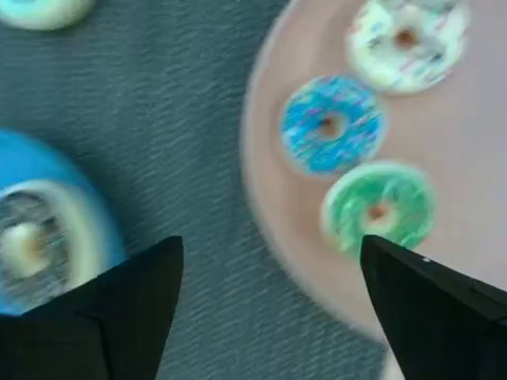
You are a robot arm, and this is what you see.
**please estimate depth for the green donut at (380, 200)
A rough figure will do.**
around 13 cm

**I'd like to know the width of the blue donut at (333, 105). A rough figure will do.**
around 4 cm

**how far is the green donut at (380, 200) from the blue donut at (333, 105) in real life
A rough figure will do.**
around 4 cm

